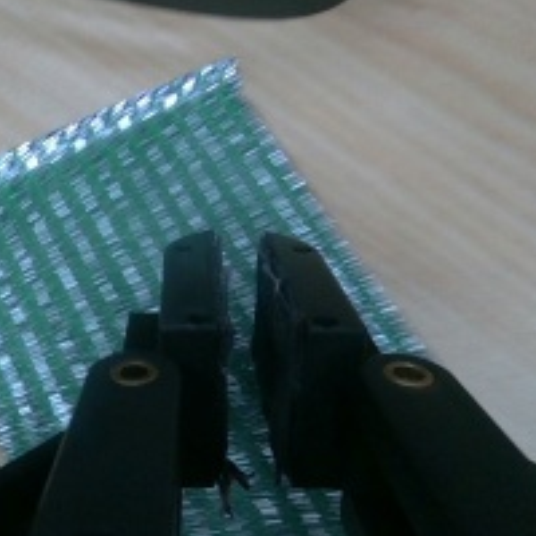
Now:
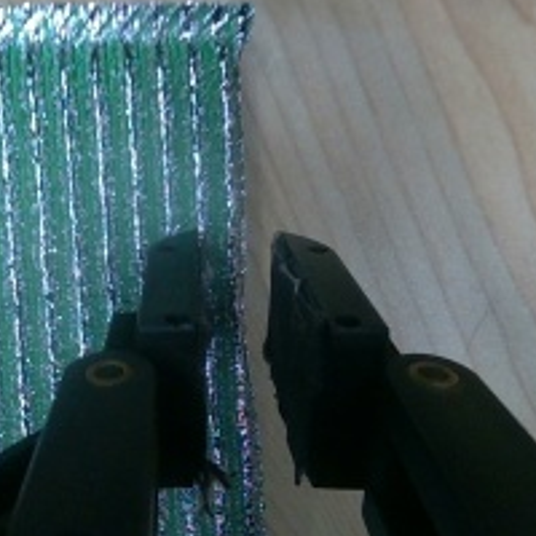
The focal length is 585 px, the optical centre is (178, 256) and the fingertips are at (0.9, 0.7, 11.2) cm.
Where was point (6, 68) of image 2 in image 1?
[78, 164]
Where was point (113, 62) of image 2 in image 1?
[156, 127]
